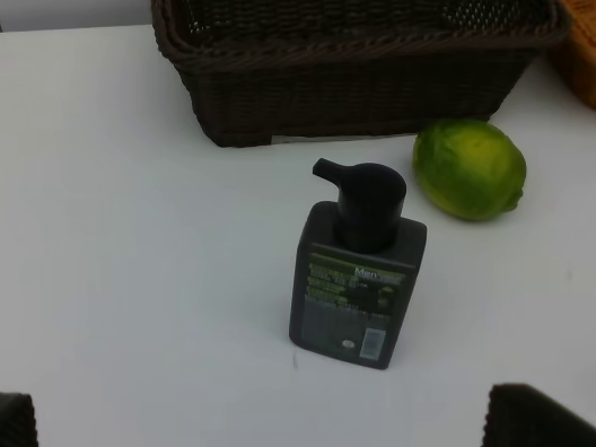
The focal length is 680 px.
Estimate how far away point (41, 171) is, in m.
0.519
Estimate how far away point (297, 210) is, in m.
0.498
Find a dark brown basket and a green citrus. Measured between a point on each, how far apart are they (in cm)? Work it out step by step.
Dark brown basket: at (281, 52), depth ≈ 45.7 cm
Green citrus: at (469, 166), depth ≈ 46.1 cm
Offset in the image plane ≈ 14.7 cm
Depth offset = 46.1 − 45.7 = 0.4 cm
Total distance = √(offset in the image plane² + depth offset²) = √(14.7² + 0.4²) = 14.7 cm
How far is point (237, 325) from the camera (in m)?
0.433
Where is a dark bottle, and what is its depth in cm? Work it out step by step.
Location: (359, 250)
Opposite edges: (298, 251), (417, 273)
Size in the image = √((417 − 298)² + (273 − 251)²) = 121 px
Real size ≈ 6.1 cm
Distance from the camera = focal length × real size / size in the image = 680 × 6.1 / 121 = 34.3 cm
